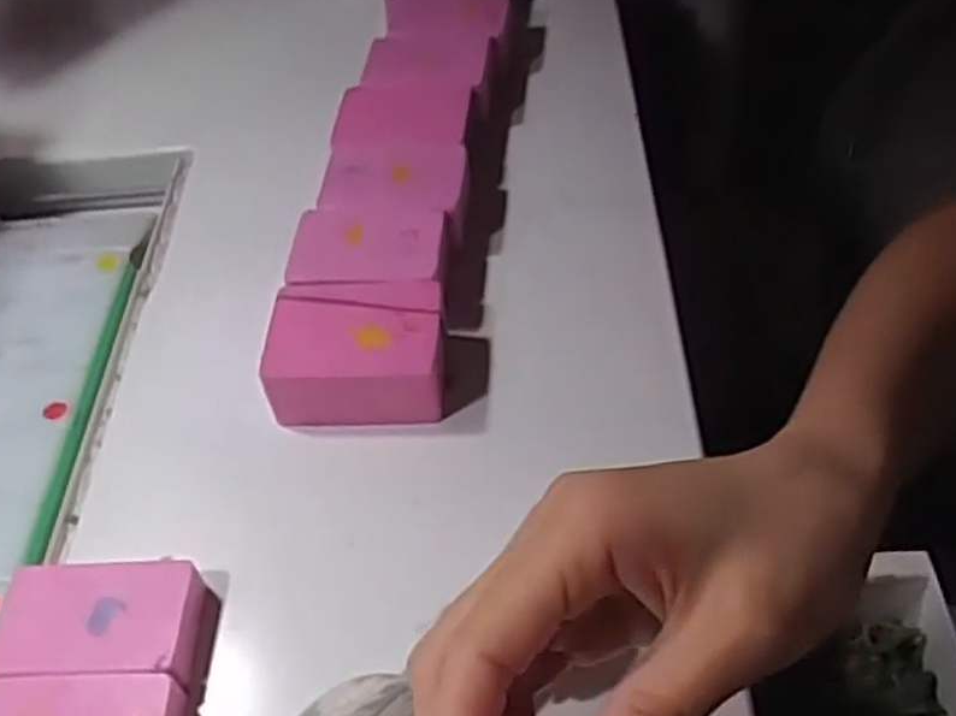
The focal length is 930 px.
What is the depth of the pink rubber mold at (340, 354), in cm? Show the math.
Opposite edges: (259, 362), (444, 361)
True size ≈ 7.8 cm
Size in pixels = √((444 − 259)² + (362 − 361)²) = 185 px
Distance from the camera = focal length × true size ÷ size in pixels = 930 × 7.8 ÷ 185 = 39.2 cm
